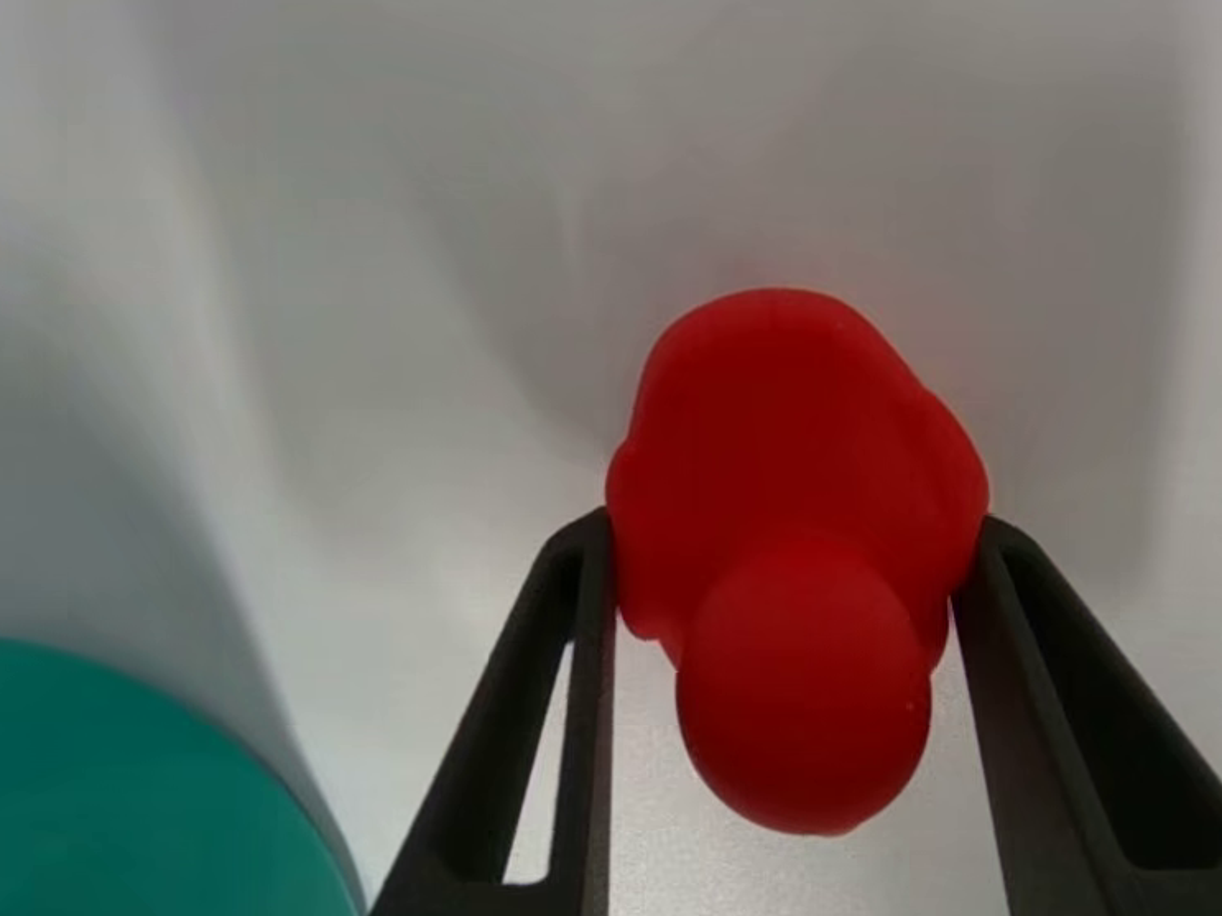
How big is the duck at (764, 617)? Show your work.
True size: about 4.9 cm
Edges: (717, 796), (847, 305)
Size in the image = sqrt((847 - 717)^2 + (796 - 305)^2) = 508 px
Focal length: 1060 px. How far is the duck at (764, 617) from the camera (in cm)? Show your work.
Distance = focal length * true size / size in the image = 1060 * 4.9 / 508 = 10.2 cm
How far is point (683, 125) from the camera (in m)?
0.123
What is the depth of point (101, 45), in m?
0.124
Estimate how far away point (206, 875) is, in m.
0.132
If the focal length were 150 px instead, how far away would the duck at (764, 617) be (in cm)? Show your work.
Distance = focal length * true size / size in the image = 150 * 4.9 / 508 = 1.4 cm
